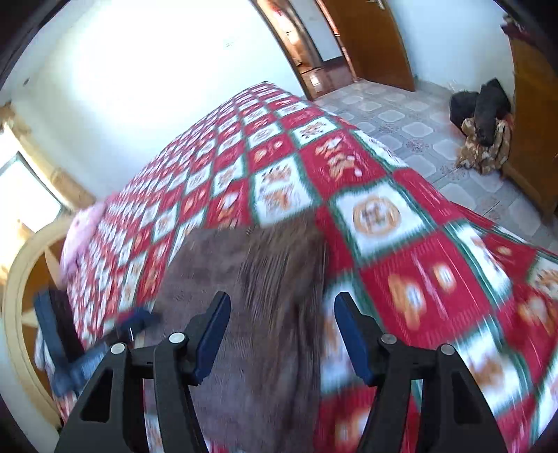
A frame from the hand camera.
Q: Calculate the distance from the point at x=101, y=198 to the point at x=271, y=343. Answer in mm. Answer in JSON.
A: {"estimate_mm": 2846}
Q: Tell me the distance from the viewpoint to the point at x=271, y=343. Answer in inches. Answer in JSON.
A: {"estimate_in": 6.3}
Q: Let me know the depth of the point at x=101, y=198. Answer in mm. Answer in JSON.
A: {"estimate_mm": 1895}
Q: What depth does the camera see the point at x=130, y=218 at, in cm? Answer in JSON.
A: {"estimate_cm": 64.3}
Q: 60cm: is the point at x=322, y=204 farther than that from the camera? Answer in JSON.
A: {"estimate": false}
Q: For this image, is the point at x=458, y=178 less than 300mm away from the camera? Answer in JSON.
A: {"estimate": false}
